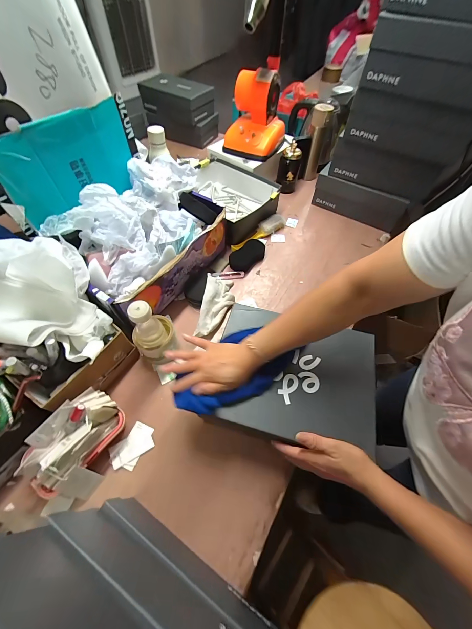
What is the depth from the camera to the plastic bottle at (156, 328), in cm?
53.2
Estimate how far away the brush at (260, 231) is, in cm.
81.9
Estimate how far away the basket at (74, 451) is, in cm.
45.0
